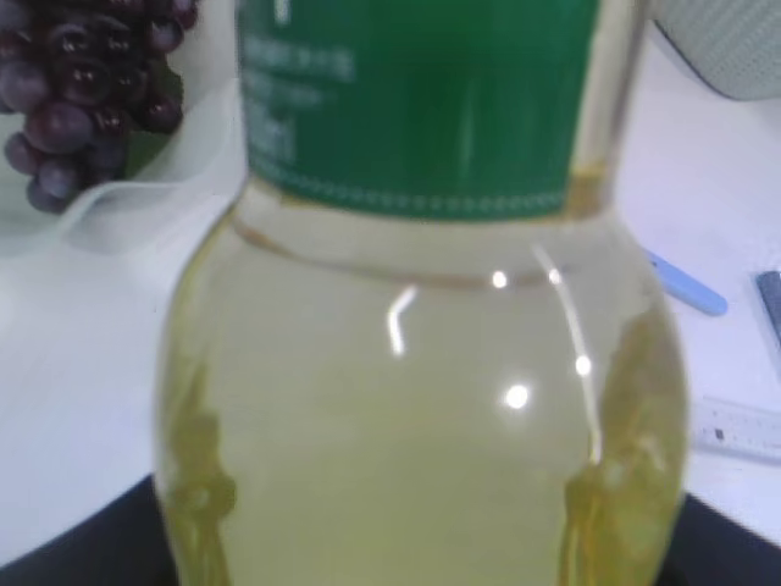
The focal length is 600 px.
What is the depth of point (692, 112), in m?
0.42
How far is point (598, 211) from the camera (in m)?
0.37
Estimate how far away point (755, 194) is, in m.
0.40
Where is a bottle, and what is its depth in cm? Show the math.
Position in the image: (503, 329)
Endpoints: (176, 293), (659, 293)
Span in the image = 659 − 176 = 483 px
Actual span ≈ 25.9 cm
Depth = focal length × actual span ÷ span in the image = 600 × 25.9 ÷ 483 = 32.2 cm
